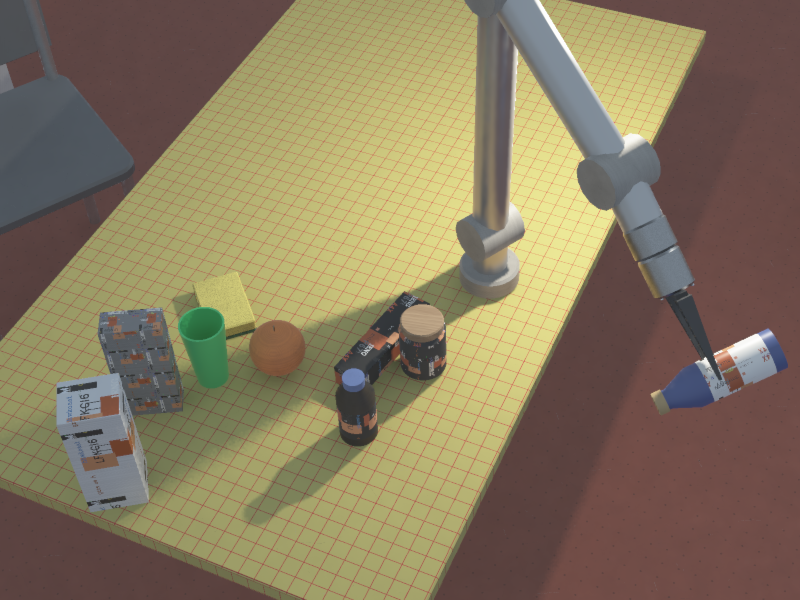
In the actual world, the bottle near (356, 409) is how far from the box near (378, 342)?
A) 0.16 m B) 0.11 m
A
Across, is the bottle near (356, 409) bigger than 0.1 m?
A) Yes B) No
B
